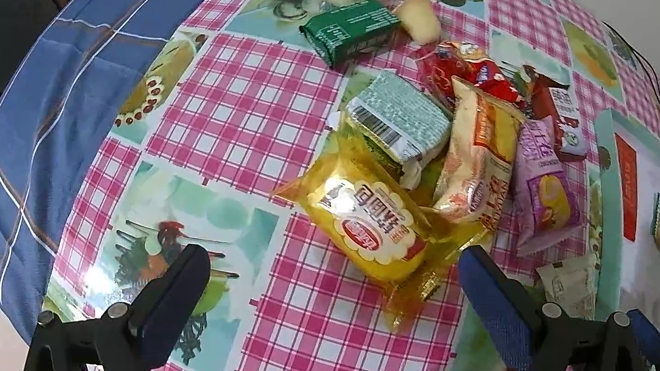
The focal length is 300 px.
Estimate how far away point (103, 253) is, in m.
0.158
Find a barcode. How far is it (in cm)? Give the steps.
Position in the image: (361, 116)
Edges: (353, 109), (396, 141)
Size in pixels = sqrt((396 - 353)**2 + (141 - 109)**2) = 54 px
Real size ~ 3.4 cm
Depth = focal length * real size / size in pixels = 300 * 3.4 / 54 = 18.9 cm
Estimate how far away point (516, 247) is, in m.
0.179
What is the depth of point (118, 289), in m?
0.150
